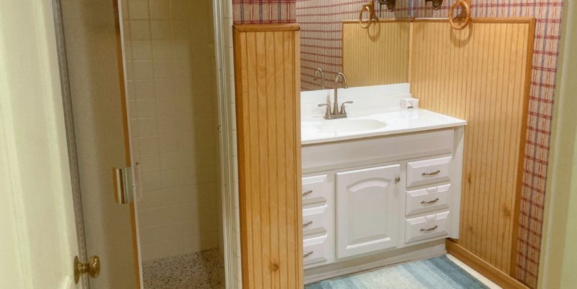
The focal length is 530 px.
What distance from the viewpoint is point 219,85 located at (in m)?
2.12

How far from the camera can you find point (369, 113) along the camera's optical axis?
3408mm

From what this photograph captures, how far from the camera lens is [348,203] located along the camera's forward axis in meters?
2.92

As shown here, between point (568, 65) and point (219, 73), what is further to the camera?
point (219, 73)

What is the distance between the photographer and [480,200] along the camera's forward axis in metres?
3.04

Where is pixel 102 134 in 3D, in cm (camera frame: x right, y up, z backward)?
(-46, 3, -131)

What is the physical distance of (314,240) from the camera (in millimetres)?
2879

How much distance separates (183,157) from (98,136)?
194 cm

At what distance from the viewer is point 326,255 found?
294 centimetres

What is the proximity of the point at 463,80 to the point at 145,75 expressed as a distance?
6.06 ft

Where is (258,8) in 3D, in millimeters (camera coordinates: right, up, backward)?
(-116, 515, -2004)

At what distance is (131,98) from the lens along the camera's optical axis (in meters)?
3.06

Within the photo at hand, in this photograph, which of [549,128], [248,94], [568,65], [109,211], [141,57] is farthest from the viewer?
[141,57]

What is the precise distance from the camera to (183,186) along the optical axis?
3.29 meters

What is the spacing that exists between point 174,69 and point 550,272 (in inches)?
100

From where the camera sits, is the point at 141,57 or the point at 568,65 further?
the point at 141,57

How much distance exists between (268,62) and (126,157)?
3.00ft

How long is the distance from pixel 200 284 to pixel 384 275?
1.07 metres

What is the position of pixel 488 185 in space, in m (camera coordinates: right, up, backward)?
(1.13, -0.23, -2.97)

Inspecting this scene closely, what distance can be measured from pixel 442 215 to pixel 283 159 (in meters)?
1.46

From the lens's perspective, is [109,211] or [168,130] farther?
[168,130]

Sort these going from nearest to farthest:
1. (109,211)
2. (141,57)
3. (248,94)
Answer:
(109,211) → (248,94) → (141,57)

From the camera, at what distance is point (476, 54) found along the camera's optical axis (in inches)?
115
